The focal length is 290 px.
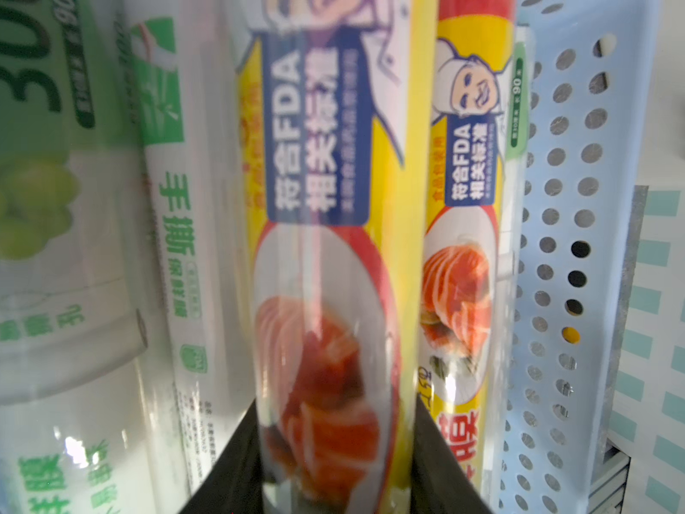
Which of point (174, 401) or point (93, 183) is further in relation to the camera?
point (174, 401)

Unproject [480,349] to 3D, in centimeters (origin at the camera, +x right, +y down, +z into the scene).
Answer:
(5.2, 3.3, 11.2)

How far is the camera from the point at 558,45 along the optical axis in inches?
5.76

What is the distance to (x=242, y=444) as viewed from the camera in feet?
0.209

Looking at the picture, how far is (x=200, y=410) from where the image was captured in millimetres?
92

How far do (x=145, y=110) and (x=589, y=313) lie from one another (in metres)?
0.213

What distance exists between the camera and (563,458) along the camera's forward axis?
17.6cm

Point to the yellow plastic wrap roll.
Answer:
(327, 249)

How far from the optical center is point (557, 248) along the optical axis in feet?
0.547

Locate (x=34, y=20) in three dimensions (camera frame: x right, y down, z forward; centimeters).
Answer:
(-7.2, -5.1, 6.2)

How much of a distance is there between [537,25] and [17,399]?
23.2 centimetres

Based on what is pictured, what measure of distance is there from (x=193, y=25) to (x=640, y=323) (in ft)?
1.877

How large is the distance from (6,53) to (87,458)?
10.0 cm

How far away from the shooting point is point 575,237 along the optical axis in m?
0.159

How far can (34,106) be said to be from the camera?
64 mm

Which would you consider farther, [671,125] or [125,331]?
[671,125]

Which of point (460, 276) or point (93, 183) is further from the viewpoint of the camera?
point (460, 276)

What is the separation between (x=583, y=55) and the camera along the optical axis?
145 millimetres
